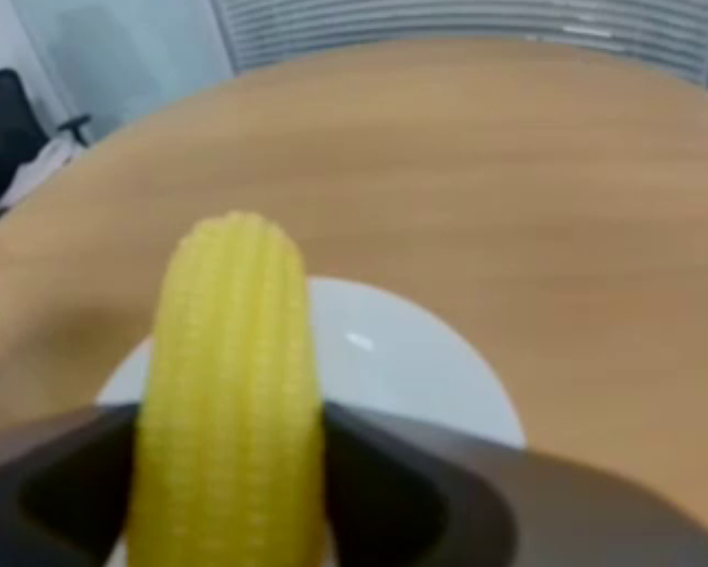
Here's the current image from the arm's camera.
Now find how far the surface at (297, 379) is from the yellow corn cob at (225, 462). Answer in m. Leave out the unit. 0.027
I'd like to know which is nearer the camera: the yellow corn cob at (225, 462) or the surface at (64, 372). yellow corn cob at (225, 462)
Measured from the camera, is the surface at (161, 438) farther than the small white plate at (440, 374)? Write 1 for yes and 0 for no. 0
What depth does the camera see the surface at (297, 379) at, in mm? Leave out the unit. 85
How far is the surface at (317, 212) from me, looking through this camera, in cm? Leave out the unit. 20.9
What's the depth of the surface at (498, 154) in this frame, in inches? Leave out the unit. 9.5
